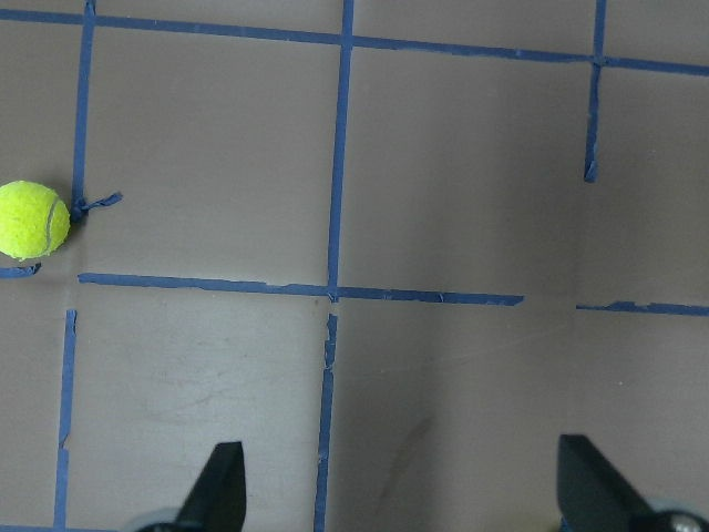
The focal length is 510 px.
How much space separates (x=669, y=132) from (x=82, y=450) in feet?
2.111

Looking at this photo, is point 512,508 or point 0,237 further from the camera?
point 512,508

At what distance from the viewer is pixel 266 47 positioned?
1.589 feet

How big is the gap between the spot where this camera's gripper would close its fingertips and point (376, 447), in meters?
0.352

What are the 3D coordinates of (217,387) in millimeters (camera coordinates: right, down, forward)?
(-134, 116, 485)

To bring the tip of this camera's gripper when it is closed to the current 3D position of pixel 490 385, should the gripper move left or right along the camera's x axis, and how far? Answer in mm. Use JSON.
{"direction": "right", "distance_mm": 115}

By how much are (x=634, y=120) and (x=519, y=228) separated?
0.157 meters

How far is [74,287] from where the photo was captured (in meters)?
0.477

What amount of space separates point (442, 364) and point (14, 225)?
392mm

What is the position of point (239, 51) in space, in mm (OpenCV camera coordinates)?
(-113, -201, 483)

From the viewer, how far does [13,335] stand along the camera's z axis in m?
0.474

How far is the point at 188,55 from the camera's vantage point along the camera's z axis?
0.481 meters

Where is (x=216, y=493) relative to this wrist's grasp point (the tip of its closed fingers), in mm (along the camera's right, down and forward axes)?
(-45, -5, -42)

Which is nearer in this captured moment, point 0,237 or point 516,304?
point 0,237

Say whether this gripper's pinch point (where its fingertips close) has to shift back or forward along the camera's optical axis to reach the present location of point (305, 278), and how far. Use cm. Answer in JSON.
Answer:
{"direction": "forward", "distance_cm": 32.8}

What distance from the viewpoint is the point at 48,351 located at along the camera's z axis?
0.476 meters

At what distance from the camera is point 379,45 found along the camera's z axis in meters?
0.490

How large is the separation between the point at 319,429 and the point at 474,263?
218mm

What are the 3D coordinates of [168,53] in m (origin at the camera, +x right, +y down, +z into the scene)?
(-0.179, -0.198, 0.480)

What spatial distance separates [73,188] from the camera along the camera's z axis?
476 millimetres

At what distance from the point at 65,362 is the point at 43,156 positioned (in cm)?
19.3

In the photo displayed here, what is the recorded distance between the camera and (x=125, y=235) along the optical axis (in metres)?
0.479

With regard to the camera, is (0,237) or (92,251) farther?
(92,251)

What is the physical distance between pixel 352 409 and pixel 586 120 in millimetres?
361

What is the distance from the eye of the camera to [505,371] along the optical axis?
1.634 ft
